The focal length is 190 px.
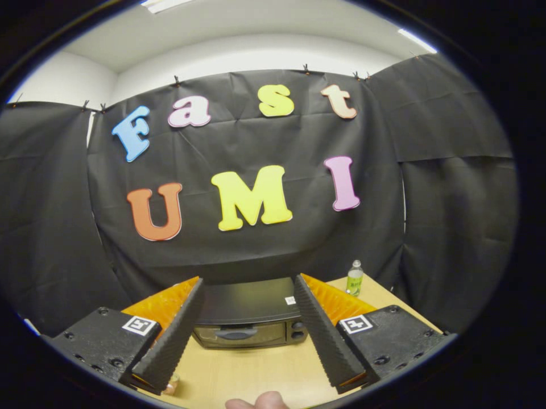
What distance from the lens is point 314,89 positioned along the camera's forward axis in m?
0.939

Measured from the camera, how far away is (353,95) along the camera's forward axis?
3.126 ft

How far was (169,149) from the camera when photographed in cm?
81.4

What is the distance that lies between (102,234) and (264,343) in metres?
1.021

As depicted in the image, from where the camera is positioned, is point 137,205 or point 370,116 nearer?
point 137,205

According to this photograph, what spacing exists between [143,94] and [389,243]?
1.930 meters

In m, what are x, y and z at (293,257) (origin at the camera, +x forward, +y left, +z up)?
(0.858, -0.101, -0.287)

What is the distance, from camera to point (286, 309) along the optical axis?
1.343 feet

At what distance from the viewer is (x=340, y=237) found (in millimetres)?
913

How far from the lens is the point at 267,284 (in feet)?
1.819

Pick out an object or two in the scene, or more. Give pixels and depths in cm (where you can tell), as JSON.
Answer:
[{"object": "wooden tabletop", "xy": [245, 375]}, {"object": "toaster oven", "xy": [249, 318], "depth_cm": 38.3}, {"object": "small bottle", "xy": [354, 278], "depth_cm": 58.6}, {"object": "person", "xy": [262, 401]}]

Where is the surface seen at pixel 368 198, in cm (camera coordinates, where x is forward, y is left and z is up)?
(94.8, -53.9, 4.3)

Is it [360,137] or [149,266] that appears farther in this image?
[360,137]

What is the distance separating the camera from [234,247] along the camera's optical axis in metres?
0.827

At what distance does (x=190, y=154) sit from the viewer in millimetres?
829

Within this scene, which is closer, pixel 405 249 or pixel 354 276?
pixel 354 276

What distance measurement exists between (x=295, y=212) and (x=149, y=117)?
103.5cm

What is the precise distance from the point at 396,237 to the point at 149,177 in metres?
1.468
